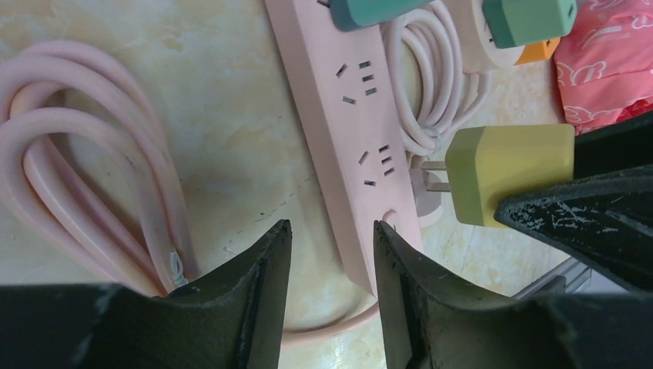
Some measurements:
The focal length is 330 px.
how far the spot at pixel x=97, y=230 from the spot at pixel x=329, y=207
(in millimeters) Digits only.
103
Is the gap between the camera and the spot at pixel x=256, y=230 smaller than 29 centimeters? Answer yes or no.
yes
